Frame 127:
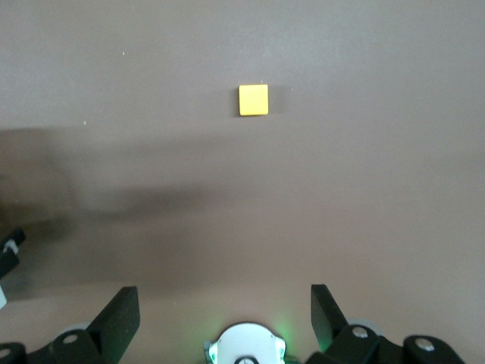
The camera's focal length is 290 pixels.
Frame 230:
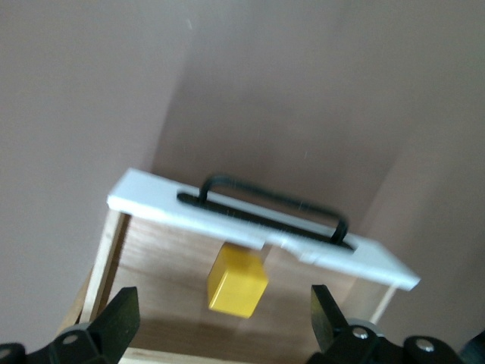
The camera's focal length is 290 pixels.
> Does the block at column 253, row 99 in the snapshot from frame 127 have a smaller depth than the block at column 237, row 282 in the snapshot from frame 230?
nope
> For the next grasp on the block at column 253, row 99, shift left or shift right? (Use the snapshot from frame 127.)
right
